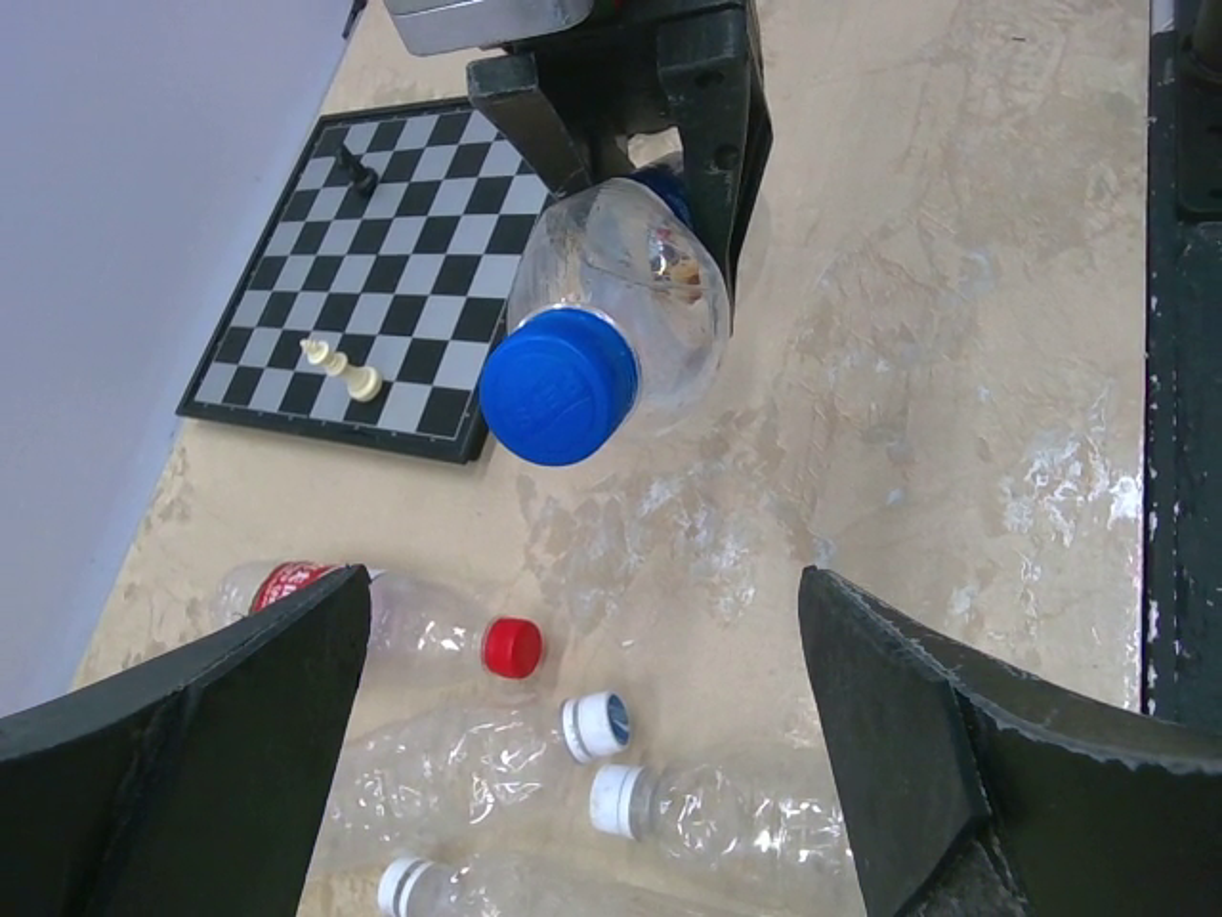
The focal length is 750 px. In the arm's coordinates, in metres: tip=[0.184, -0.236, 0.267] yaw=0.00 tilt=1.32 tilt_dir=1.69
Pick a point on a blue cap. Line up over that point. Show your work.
Blue cap: at (558, 386)
Spot straight below the gripper: (823, 723)
Gap right in the picture ≈ -0.003 m
Gap up in the picture ≈ 0.043 m
Picture right, in the arm's axes = (cos(yaw), sin(yaw)) = (cos(0.00), sin(0.00)) = (1.000, 0.000)
Picture up, in the arm's axes = (-sin(yaw), cos(yaw)) = (0.000, 1.000)
Move = gap right × picture right + gap up × picture up = -0.003 × (1.000, 0.000) + 0.043 × (0.000, 1.000) = (-0.003, 0.043) m
New position = tip + move = (0.184, -0.236) + (-0.003, 0.043) = (0.181, -0.193) m
Length of the move = √((-0.003)² + 0.043²) = 0.043 m
Lined up already (within 0.02 m)? 0.043 ≥ 0.02, so no
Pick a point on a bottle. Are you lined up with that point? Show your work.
Bottle: at (440, 774)
Spot straight below the gripper: (823, 723)
Gap right in the picture ≈ -0.178 m
Gap up in the picture ≈ -0.021 m
Picture right, in the arm's axes = (cos(yaw), sin(yaw)) = (cos(0.00), sin(0.00)) = (1.000, 0.000)
Picture up, in the arm's axes = (-sin(yaw), cos(yaw)) = (0.000, 1.000)
Move = gap right × picture right + gap up × picture up = -0.178 × (1.000, 0.000) + (-0.021) × (0.000, 1.000) = (-0.178, -0.021) m
New position = tip + move = (0.184, -0.236) + (-0.178, -0.021) = (0.006, -0.257) m
Length of the move = √((-0.178)² + (-0.021)²) = 0.179 m
Lined up (within 0.02 m)? 0.179 ≥ 0.02, so no
